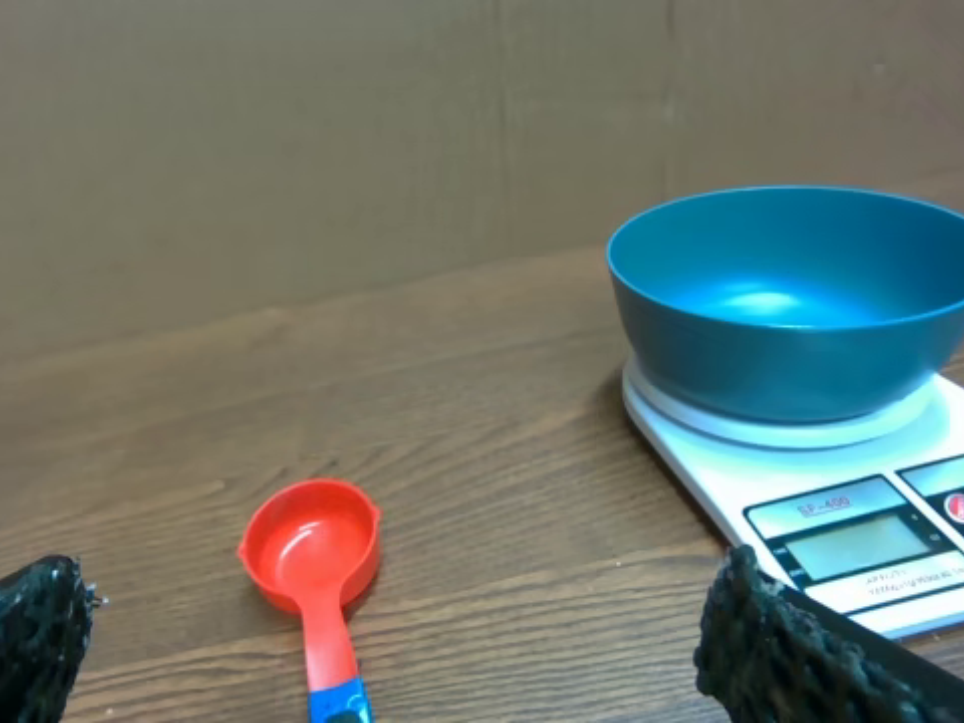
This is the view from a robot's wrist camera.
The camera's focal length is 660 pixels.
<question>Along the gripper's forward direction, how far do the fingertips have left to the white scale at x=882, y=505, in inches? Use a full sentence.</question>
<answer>Along where the gripper points, the separation between its tips and the white scale at x=882, y=505 is 5.9in.</answer>
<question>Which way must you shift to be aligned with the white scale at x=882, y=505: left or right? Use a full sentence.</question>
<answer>Measured against the claw, the white scale at x=882, y=505 lies right.</answer>
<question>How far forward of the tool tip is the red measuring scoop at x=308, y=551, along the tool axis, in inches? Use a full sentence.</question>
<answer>Projected onto the approach axis, the distance from the fingertips to the red measuring scoop at x=308, y=551 comes to 7.1in.</answer>
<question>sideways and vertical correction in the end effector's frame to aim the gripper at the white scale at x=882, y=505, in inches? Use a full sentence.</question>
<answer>To line the gripper up with the white scale at x=882, y=505 in its own frame, it should move 8.0in to the right and 4.1in down.</answer>
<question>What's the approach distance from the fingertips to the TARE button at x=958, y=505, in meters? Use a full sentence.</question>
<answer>Along where the gripper points, the separation between its tips and the TARE button at x=958, y=505 is 0.147m.</answer>
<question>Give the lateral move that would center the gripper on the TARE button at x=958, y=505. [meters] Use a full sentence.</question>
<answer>Lining my fingers up with the TARE button at x=958, y=505 takes a sideways move of 0.232m to the right.</answer>
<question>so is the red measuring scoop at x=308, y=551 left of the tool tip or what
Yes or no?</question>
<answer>yes</answer>
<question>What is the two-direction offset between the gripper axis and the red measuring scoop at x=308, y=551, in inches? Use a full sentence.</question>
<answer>To center the red measuring scoop at x=308, y=551 on the tool axis, the gripper moves 1.9in to the left and 6.1in down.</answer>
